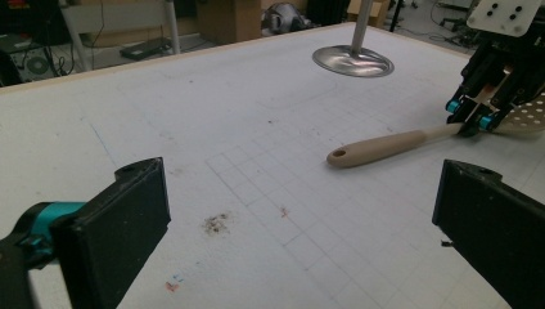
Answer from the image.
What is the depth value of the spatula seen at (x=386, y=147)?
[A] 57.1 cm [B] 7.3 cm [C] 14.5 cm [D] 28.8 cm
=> [D] 28.8 cm
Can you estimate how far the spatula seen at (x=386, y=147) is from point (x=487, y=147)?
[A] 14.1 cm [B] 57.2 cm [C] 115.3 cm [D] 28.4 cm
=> [A] 14.1 cm
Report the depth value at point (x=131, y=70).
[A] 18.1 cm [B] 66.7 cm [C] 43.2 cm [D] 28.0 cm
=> [C] 43.2 cm
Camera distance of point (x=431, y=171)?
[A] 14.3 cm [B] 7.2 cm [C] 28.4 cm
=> [C] 28.4 cm
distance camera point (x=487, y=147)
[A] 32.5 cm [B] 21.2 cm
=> [A] 32.5 cm
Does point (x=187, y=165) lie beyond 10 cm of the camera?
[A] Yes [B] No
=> [A] Yes
